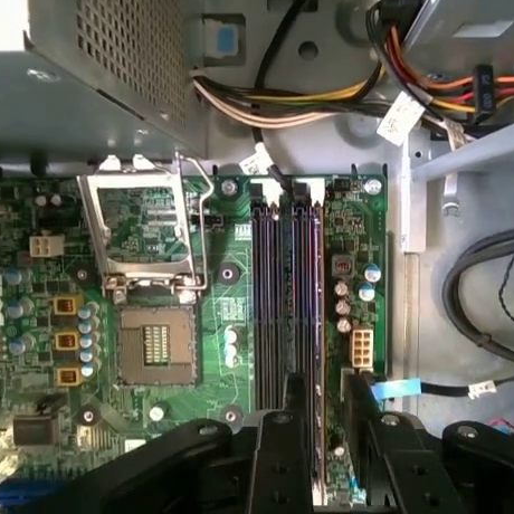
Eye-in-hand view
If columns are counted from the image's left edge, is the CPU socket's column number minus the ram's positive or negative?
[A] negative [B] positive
[A]
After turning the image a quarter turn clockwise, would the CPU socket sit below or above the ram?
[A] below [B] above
[B]
